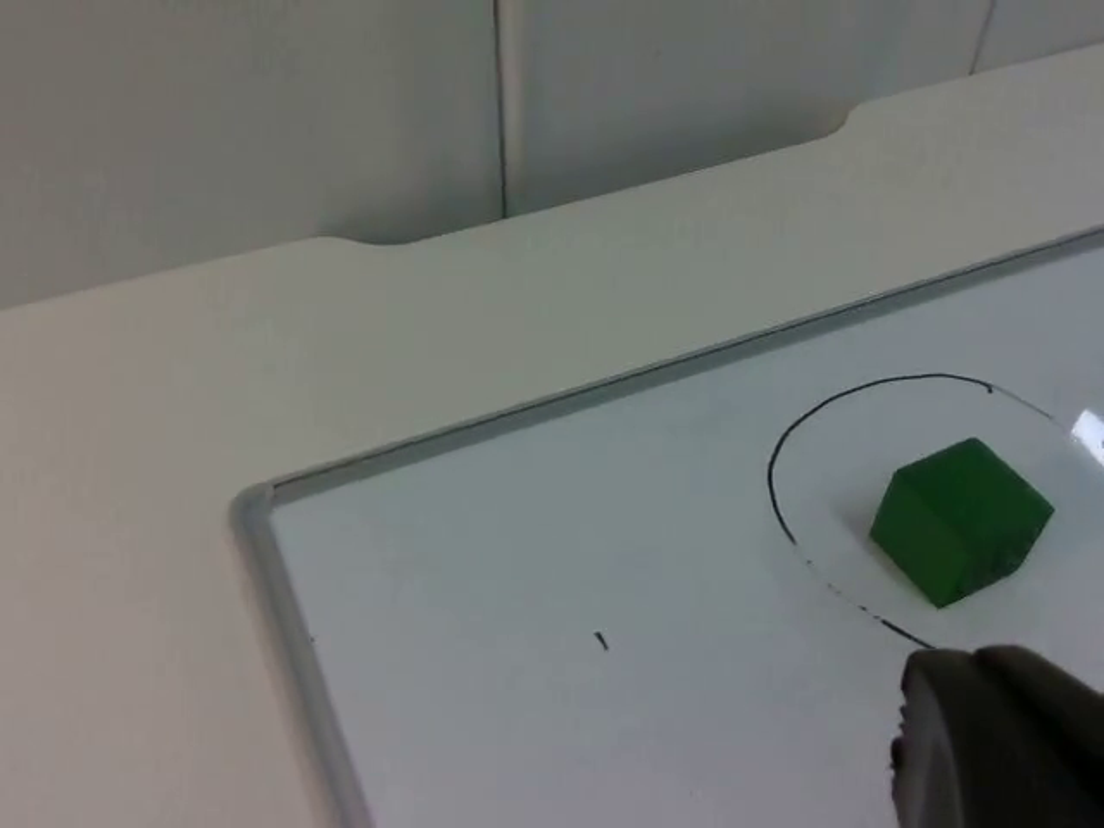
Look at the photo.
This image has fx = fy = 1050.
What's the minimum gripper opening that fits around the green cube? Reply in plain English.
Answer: In reality, the green cube is 7.3 centimeters wide.
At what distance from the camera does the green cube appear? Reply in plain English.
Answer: In this image, the depth of the green cube is roughly 46.8 centimeters.
